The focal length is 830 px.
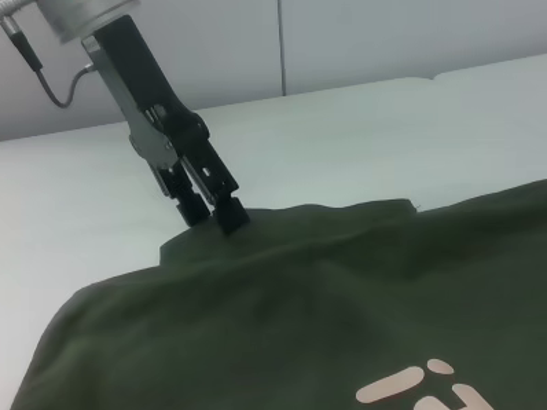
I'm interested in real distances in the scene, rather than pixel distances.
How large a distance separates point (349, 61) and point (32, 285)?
1.519 feet

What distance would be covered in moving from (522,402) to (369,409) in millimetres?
72

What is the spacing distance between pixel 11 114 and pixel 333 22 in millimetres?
334

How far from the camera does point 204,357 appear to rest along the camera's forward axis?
448 mm

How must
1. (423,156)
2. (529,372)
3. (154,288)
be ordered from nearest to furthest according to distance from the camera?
(529,372), (154,288), (423,156)

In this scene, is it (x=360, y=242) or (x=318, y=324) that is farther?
(x=360, y=242)

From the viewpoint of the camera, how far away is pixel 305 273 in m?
0.516

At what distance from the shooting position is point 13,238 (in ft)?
1.985

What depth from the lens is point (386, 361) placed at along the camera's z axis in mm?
434

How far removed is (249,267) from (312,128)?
0.905 feet

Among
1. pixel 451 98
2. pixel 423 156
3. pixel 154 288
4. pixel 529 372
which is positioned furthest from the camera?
pixel 451 98

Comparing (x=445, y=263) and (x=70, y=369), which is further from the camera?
(x=445, y=263)

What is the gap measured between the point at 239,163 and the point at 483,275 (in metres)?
0.267

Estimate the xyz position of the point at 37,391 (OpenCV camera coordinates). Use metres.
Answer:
(-0.118, 0.093, 0.425)

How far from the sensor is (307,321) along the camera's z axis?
18.61 inches

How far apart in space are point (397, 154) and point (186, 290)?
268 mm

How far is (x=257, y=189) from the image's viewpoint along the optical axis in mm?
653

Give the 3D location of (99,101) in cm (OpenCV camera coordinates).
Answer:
(-17.2, -10.3, 82.9)

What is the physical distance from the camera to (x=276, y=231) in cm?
57.1

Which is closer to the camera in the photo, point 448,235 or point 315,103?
point 448,235

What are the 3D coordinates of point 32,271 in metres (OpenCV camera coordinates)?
(-0.159, 0.044, 0.558)

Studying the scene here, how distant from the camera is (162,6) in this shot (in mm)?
804

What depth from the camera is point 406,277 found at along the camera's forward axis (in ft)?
1.661
